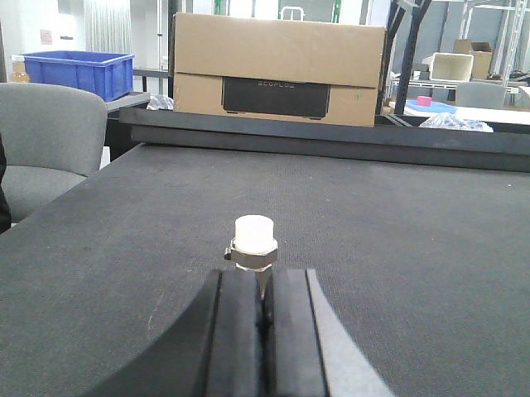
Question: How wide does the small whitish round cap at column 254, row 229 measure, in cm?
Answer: 3.1 cm

